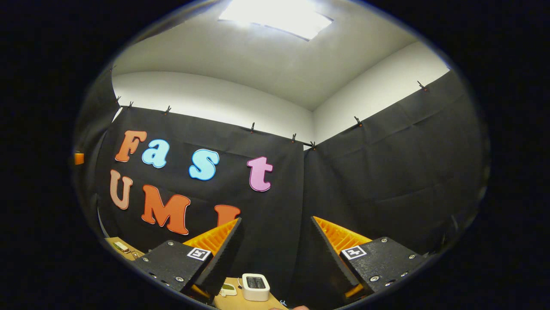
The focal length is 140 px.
depth of the point at <304, 88>
=> about 69.9 inches
I'm trying to figure out if the point at <370, 231> or the point at <216, 178> is closer to the camera. Which?
=> the point at <370, 231>
Report the depth value at the point at <323, 174>.
=> about 34.8 inches
How far is the point at <334, 184> from me, looking through this camera?
=> about 30.1 inches
Camera distance of the point at <249, 121>?
=> about 65.2 inches
distance camera the point at <267, 213>
=> about 28.8 inches
how far is the point at <249, 121> from the point at <370, 231> in real life
=> about 67.5 inches
